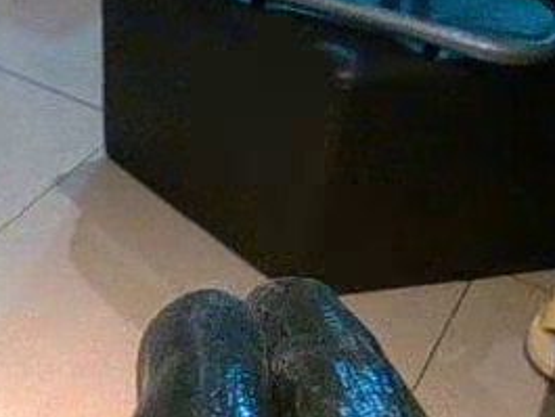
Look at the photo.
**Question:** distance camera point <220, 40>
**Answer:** 891 mm

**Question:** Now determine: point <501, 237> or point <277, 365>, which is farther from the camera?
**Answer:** point <501, 237>

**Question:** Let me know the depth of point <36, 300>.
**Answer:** 926 mm

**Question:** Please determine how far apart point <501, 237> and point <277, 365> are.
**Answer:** 960 mm

